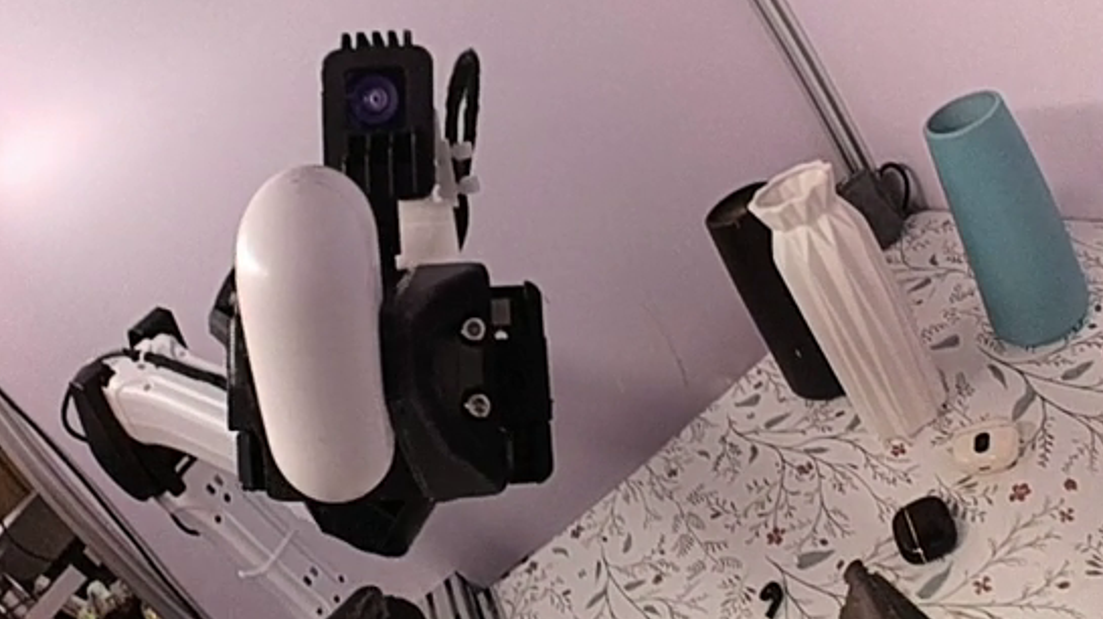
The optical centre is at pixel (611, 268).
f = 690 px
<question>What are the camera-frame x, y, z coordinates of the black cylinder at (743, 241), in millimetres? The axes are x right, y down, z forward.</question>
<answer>(117, -23, 595)</answer>
